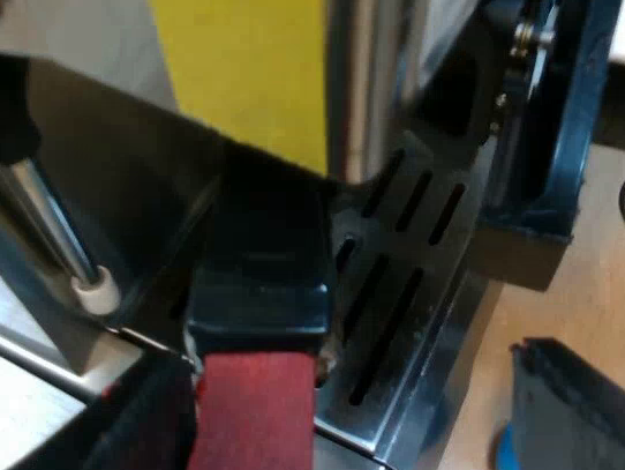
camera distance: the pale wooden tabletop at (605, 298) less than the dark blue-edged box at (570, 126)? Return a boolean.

False

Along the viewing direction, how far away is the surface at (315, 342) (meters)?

0.120 m

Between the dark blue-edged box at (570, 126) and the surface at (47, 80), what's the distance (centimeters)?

13.6 cm

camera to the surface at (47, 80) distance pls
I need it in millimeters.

194 mm

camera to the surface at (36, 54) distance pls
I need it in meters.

0.119 m

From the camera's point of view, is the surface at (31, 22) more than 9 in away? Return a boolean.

False

